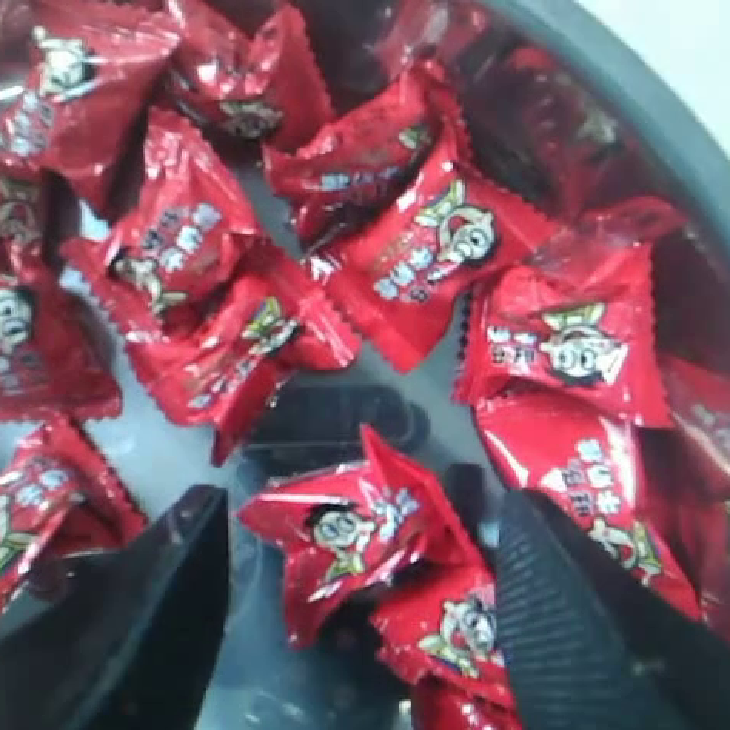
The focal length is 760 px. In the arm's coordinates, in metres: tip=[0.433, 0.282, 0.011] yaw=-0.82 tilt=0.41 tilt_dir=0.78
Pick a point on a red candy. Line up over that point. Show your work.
Red candy: at (102, 57)
Where the gripper would land: (368, 529)
Gap right in the picture ≈ -0.047 m
Gap up in the picture ≈ 0.080 m
Picture right, in the arm's axes = (cos(yaw), sin(yaw)) = (cos(-0.82), sin(-0.82)) = (0.682, -0.731)
Picture up, in the arm's axes = (-sin(yaw), cos(yaw)) = (0.731, 0.682)
Move = gap right × picture right + gap up × picture up = -0.047 × (0.682, -0.731) + 0.080 × (0.731, 0.682) = (0.026, 0.089) m
Goal = tip + move = (0.433, 0.282) + (0.026, 0.089) = (0.459, 0.371) m
Distance to move = √(0.026² + 0.089²) = 0.093 m
Lined up already (within 0.02 m)? 0.093 ≥ 0.02, so no
